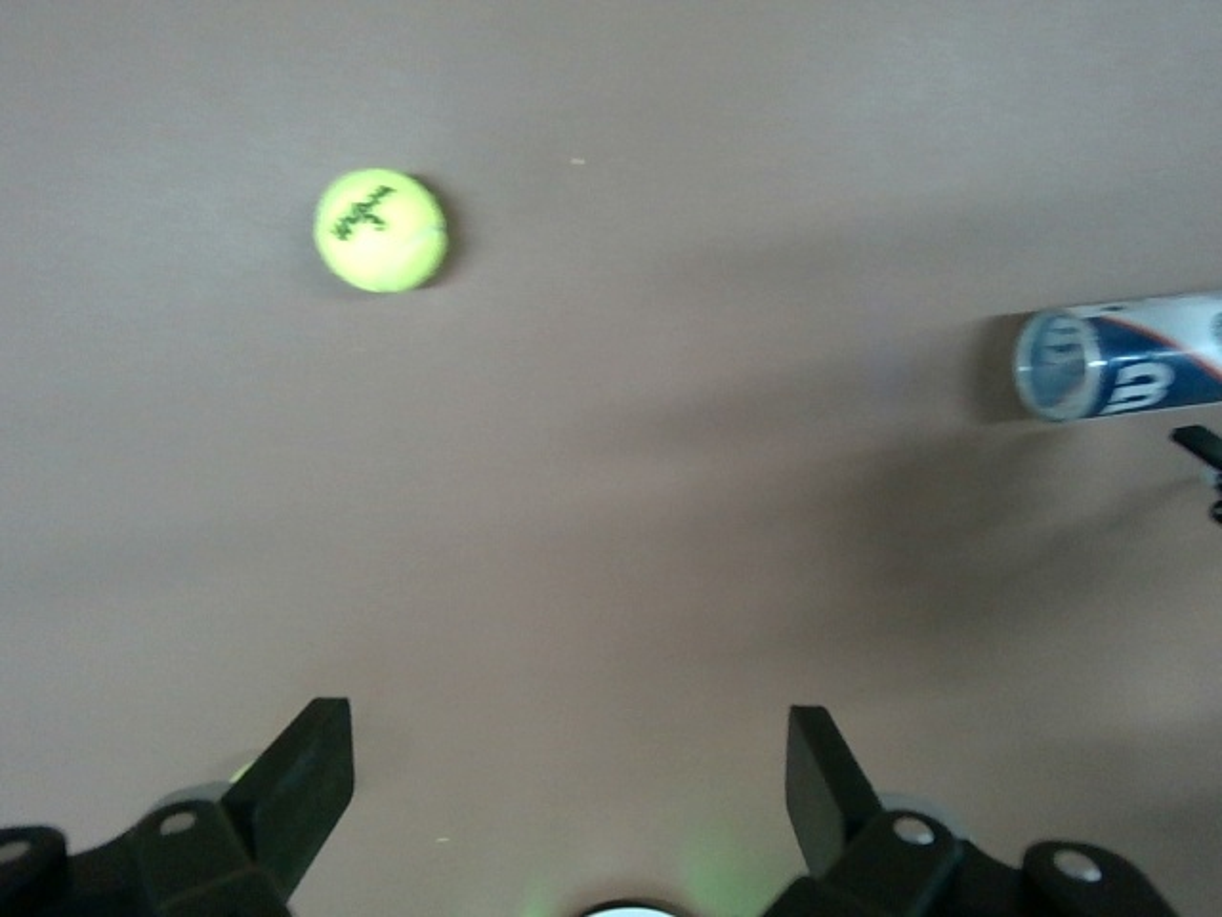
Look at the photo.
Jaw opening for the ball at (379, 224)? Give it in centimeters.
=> It's about 7.0 cm across.
